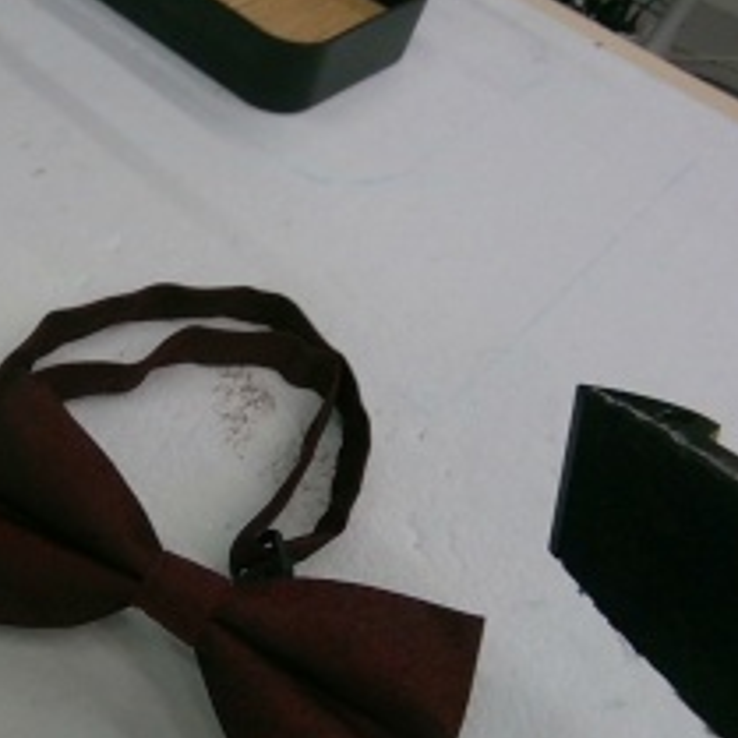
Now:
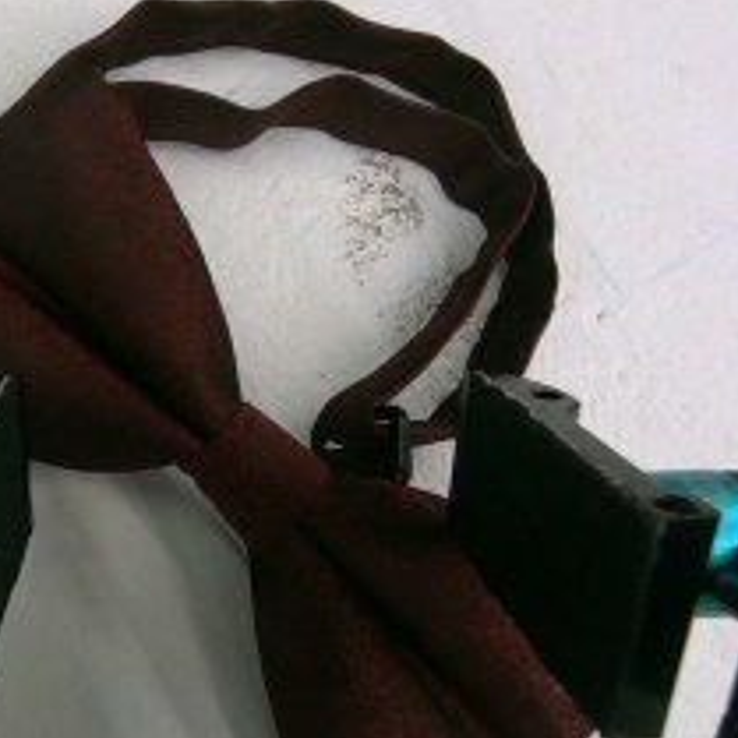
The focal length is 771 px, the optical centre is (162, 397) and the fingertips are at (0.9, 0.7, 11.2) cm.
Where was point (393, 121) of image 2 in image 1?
[233, 346]
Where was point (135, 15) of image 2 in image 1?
[45, 325]
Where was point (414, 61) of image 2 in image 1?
[239, 303]
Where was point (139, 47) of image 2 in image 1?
[53, 341]
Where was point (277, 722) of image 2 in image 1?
out of view
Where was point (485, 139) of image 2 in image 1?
[297, 341]
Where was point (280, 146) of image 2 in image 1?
[163, 379]
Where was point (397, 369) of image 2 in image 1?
[272, 507]
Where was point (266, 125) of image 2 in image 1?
[148, 369]
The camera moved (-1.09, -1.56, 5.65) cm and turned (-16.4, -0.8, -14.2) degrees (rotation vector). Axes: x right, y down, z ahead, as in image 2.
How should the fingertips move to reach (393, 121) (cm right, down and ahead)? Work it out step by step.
Match in image 1: (233, 346)
Lens distortion: small
Corrected for the turn = (233, 346) rotated by (16.4, 0.8, 14.2) degrees = (288, 138)
Disparity in x = 288 - 393 = -105 px
Pixels from centre = 288 - 162 = 126 px
Depth = (focal length * move right - pixels from centre * move ahead) / disparity = (771 * (-1.09) - 126 * 5.65) / (-105) = (-840.39 - 711.9) / (-105) = -1552.29 / (-105) = 14.8 cm
Right of the camera = (x - centre x) * depth / focal length = (393 - 162) * 14.8 / 771 = 4.4 cm
Down from the camera = (y - centre y) * depth / focal length = (121 - 397) * 14.8 / 771 = -5.3 cm
Offset = (right, down, depth) - fingertips = (4.4, -5.3, 14.8) - (0.9, 0.7, 11.2) = (3.5, -6.0, 3.6) cm
Between the fingers? no
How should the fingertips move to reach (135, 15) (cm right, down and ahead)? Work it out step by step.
Match in image 1: (45, 325)
Lens distortion: small
Corrected for the turn = (45, 325) rotated by (16.4, 0.8, 14.2) degrees = (99, 64)
Disparity in y = 64 - 15 = 49 px
Pixels from centre = 64 - 397 = -333 px
Depth = (focal length * move down - pixels from centre * move ahead) / disparity = (771 * (-1.56) - (-333) * 5.65) / 49 = (-1202.76 - (-1881.45)) / 49 = 678.69 / 49 = 13.9 cm
Right of the camera = (x - centre x) * depth / focal length = (135 - 162) * 13.9 / 771 = -0.5 cm
Down from the camera = (y - centre y) * depth / focal length = (15 - 397) * 13.9 / 771 = -6.9 cm
Offset = (right, down, depth) - fingertips = (-0.5, -6.9, 13.9) - (0.9, 0.7, 11.2) = (-1.4, -7.6, 2.7) cm
Between the fingers? no
